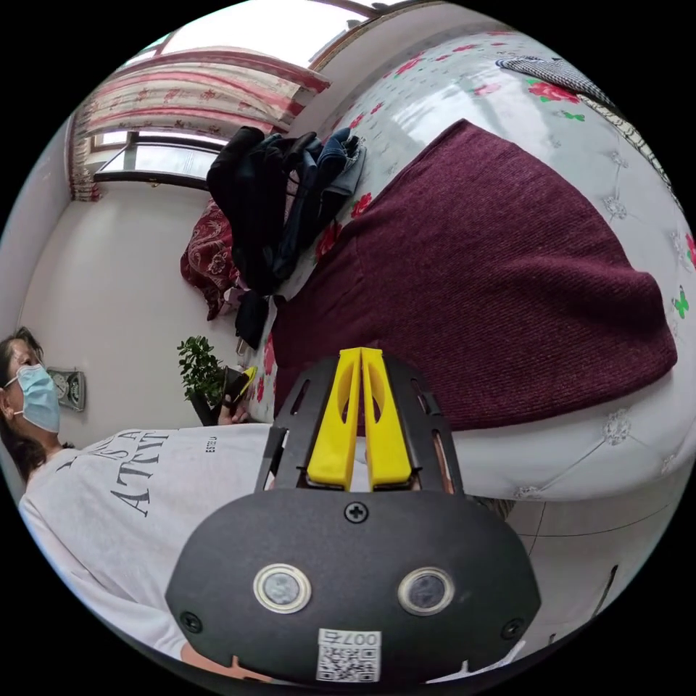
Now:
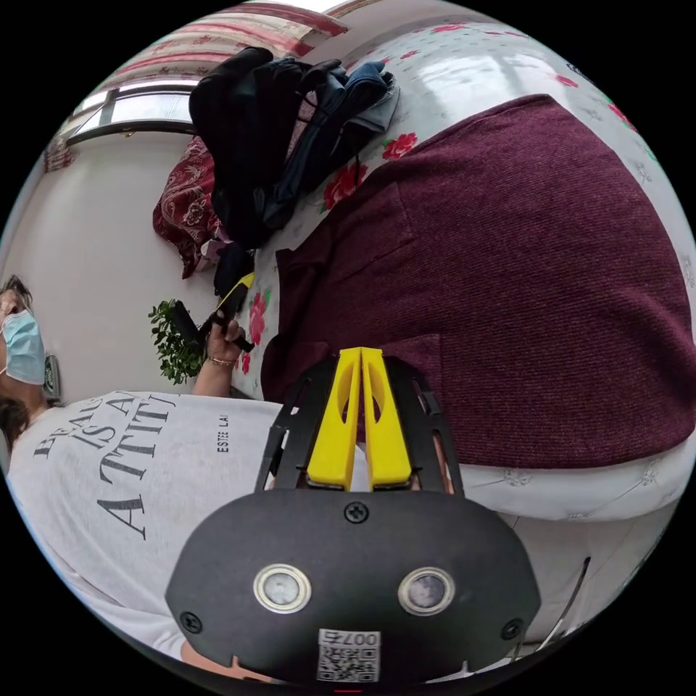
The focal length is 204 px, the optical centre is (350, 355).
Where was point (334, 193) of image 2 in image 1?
[322, 249]
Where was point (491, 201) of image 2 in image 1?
[407, 238]
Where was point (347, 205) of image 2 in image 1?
[326, 259]
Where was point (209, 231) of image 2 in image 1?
[231, 280]
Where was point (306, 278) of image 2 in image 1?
[302, 315]
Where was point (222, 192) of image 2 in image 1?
[239, 250]
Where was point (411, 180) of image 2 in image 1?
[363, 234]
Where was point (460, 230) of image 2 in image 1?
[389, 264]
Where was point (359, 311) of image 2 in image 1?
[333, 334]
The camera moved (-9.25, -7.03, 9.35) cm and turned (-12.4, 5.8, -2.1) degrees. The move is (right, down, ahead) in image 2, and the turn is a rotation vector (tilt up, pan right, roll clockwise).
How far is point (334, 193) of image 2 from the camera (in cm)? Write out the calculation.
Match in image 1: (322, 249)
Lens distortion: too large to triangulate
Estimated depth ≈ 39.3 cm
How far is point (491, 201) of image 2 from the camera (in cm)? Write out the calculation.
Match in image 1: (407, 238)
Lens distortion: too large to triangulate
Estimated depth ≈ 16.6 cm
